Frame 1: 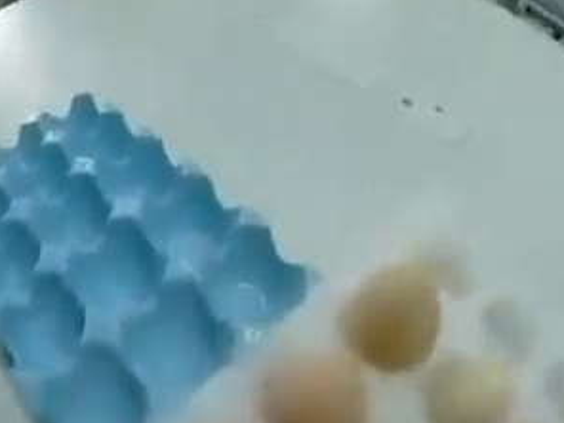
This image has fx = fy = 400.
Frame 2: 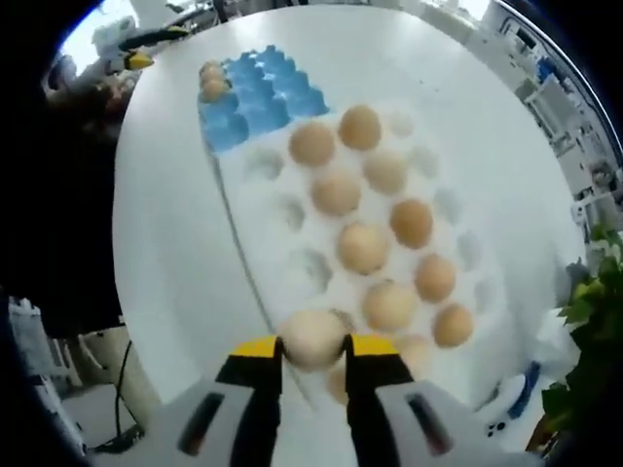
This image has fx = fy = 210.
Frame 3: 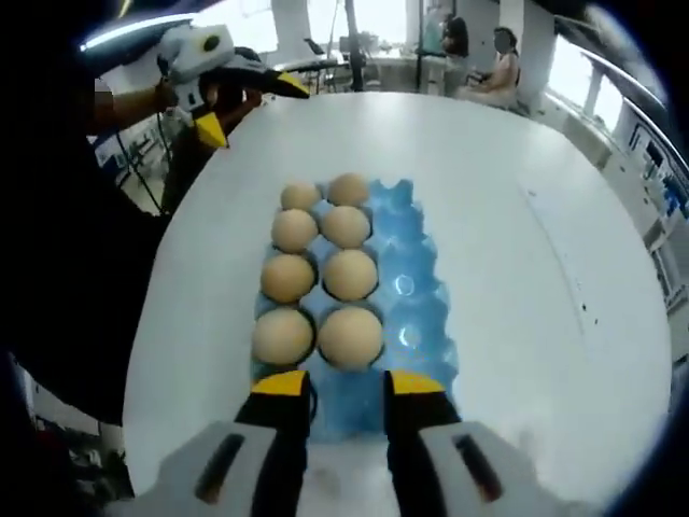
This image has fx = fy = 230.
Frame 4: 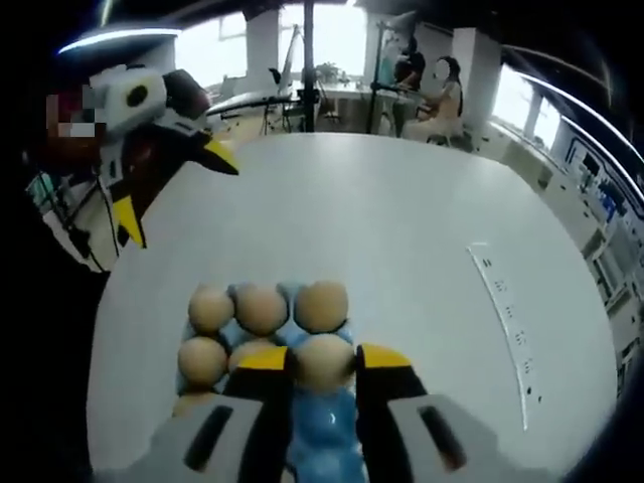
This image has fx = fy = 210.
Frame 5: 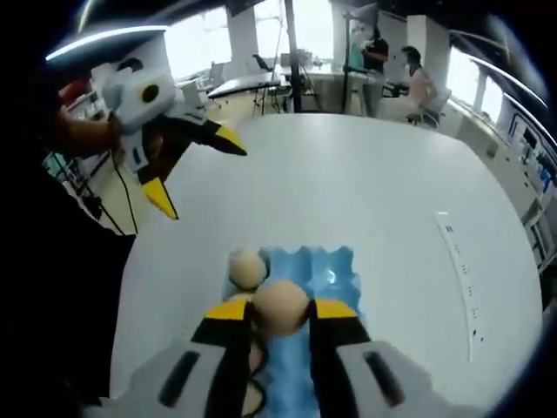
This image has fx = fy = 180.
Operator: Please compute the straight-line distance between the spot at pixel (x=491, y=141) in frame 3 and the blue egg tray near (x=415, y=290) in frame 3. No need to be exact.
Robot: 42 centimetres.
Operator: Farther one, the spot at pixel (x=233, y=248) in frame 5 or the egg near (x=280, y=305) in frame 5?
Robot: The spot at pixel (x=233, y=248) in frame 5.
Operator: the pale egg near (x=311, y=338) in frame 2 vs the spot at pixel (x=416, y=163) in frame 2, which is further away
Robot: The spot at pixel (x=416, y=163) in frame 2.
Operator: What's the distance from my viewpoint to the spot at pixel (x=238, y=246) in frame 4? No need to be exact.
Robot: 26 centimetres.
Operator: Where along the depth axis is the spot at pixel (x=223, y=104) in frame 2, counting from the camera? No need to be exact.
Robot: 20 centimetres.
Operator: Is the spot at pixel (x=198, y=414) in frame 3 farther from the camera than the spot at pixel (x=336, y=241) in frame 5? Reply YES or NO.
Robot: NO.
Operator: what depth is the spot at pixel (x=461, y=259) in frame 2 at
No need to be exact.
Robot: 16 centimetres.
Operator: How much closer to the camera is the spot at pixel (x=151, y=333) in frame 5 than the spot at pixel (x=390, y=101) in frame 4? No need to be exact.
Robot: 137 centimetres.
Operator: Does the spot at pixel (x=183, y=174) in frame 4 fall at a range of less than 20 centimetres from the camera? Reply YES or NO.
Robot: NO.
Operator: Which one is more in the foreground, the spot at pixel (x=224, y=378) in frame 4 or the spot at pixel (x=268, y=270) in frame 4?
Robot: The spot at pixel (x=224, y=378) in frame 4.
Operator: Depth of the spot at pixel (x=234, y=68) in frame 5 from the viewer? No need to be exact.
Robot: 284 centimetres.
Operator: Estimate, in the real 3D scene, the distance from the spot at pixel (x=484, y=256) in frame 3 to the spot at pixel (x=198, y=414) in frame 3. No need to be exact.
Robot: 33 centimetres.
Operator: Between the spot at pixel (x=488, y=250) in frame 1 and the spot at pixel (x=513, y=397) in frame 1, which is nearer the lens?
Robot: The spot at pixel (x=513, y=397) in frame 1.
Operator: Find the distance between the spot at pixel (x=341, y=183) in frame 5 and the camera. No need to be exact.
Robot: 32 centimetres.
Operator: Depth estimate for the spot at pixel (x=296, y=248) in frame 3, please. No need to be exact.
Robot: 18 centimetres.
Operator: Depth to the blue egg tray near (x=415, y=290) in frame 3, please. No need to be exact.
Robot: 17 centimetres.
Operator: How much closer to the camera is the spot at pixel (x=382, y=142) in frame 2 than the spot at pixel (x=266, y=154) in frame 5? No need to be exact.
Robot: 22 centimetres.
